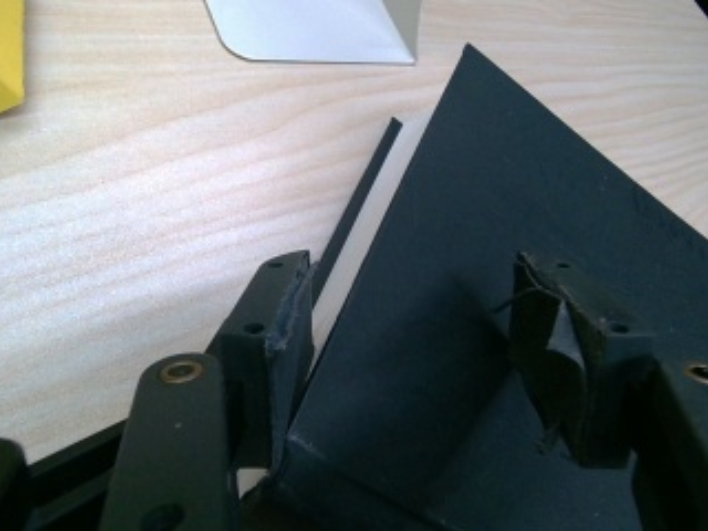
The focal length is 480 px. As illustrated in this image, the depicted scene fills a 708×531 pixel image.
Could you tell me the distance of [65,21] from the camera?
150 mm

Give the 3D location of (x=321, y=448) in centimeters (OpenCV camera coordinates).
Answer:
(-0.6, 3.3, 8.7)

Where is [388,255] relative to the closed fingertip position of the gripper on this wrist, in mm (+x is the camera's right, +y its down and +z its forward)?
(-6, -10, 4)

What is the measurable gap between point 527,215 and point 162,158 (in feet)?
0.375

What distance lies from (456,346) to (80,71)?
0.441 ft

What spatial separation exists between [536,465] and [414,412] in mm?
37

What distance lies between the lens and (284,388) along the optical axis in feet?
0.255

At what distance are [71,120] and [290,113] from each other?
6.7 centimetres

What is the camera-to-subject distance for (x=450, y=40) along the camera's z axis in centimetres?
23.1

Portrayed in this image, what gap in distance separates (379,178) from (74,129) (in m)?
0.093

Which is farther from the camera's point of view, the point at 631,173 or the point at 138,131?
the point at 631,173

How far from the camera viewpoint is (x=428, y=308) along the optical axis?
0.369 ft

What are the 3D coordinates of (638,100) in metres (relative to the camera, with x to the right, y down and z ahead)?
(0.175, -0.101, 0.286)

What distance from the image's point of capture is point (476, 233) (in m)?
0.137

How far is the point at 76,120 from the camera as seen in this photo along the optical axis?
138 millimetres

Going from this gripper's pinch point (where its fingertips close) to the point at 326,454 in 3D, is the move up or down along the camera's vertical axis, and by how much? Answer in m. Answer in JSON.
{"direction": "down", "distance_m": 0.027}

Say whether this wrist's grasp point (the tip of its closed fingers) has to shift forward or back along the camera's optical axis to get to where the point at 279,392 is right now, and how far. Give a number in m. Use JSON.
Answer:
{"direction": "back", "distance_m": 0.038}

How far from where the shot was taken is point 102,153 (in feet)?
0.447

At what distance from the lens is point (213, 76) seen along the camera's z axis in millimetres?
164

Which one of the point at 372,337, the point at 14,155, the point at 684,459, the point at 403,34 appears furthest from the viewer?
the point at 403,34

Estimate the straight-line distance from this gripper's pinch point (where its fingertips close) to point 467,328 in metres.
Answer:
0.016

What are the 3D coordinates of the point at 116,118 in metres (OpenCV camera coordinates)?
(-0.069, -0.043, 0.143)

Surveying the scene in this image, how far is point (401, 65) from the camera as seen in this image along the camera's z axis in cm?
20.7

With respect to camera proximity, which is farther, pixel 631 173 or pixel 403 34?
pixel 631 173

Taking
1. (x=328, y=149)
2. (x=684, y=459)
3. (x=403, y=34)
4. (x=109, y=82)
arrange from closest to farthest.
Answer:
(x=684, y=459), (x=109, y=82), (x=328, y=149), (x=403, y=34)

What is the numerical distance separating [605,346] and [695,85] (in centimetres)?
37.0

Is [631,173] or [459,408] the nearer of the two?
[459,408]
